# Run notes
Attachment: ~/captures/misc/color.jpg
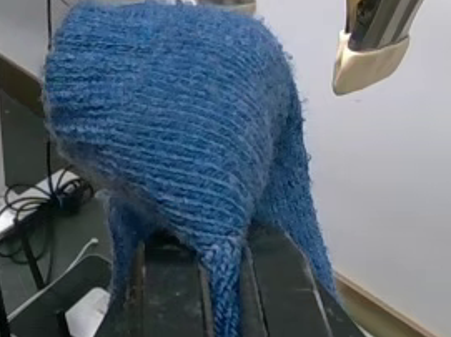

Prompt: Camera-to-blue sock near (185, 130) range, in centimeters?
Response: 8.4

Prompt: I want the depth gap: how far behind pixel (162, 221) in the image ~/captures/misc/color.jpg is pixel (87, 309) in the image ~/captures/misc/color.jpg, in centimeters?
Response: 95.2

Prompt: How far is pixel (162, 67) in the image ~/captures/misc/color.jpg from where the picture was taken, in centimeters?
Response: 8.7

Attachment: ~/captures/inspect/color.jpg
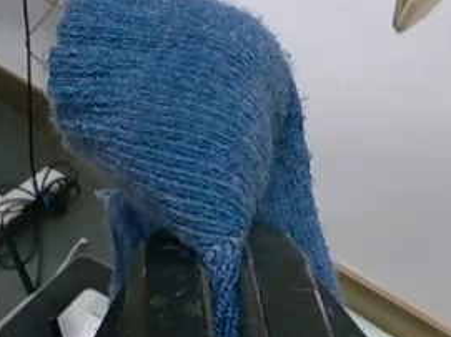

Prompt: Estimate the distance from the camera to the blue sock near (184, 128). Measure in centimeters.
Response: 8.5

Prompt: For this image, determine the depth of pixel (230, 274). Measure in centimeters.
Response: 7.9

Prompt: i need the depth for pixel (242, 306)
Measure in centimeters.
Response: 7.5

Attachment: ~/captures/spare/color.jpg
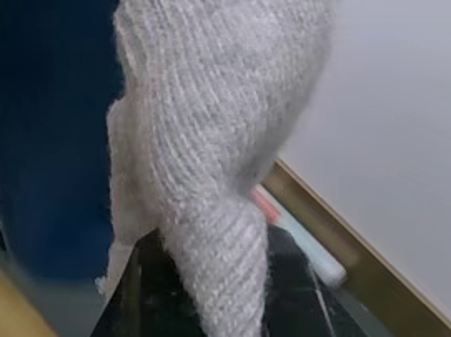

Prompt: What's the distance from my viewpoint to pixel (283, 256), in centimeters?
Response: 7.3

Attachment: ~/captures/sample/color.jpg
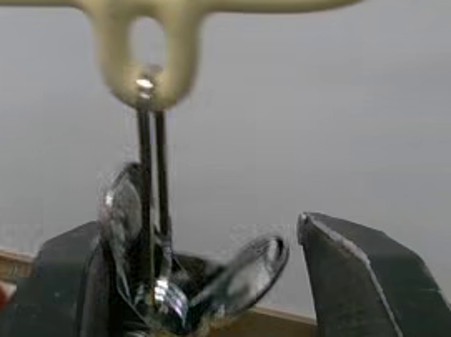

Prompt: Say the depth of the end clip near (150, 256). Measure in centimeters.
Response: 10.5

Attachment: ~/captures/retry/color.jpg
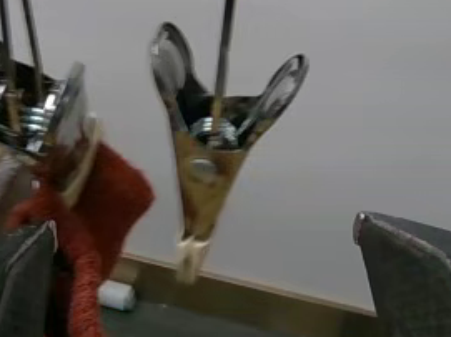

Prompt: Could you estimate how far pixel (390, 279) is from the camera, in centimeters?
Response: 10.2

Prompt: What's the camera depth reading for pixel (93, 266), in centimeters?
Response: 16.3

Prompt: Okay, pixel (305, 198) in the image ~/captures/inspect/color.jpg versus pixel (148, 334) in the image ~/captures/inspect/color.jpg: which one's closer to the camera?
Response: pixel (148, 334) in the image ~/captures/inspect/color.jpg

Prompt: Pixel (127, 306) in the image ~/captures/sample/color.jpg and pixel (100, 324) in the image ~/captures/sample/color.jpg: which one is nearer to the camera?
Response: pixel (100, 324) in the image ~/captures/sample/color.jpg

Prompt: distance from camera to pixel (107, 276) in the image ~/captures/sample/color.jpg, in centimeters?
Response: 9.2

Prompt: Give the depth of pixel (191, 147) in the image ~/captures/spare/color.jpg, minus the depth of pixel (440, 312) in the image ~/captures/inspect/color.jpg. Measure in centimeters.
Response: -95.8

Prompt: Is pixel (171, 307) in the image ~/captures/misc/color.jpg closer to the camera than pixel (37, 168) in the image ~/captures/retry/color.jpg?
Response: Yes.

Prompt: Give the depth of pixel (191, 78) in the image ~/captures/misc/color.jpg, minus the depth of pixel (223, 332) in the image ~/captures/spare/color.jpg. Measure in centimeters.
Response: 2.1

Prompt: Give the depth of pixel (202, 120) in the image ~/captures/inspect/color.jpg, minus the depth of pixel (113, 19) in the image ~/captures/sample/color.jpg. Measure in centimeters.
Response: -2.0

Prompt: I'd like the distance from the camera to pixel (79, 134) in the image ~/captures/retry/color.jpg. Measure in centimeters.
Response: 17.8

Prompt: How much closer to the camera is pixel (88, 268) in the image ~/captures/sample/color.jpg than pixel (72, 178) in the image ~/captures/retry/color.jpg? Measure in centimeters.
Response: 9.6

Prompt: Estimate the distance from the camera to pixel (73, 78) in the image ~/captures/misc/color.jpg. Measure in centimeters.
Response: 8.6

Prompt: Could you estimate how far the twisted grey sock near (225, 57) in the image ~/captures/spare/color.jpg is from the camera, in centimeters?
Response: 7.5

